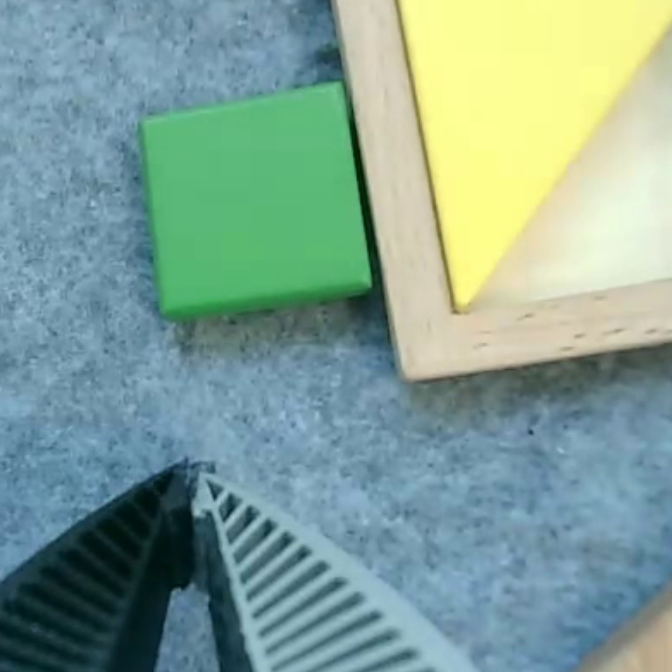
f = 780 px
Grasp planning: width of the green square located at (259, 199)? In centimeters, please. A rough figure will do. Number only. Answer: 3
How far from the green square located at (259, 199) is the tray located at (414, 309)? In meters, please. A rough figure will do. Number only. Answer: 0.03
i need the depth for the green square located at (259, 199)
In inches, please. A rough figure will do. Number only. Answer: 5
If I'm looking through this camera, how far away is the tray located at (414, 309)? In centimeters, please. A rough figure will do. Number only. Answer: 12
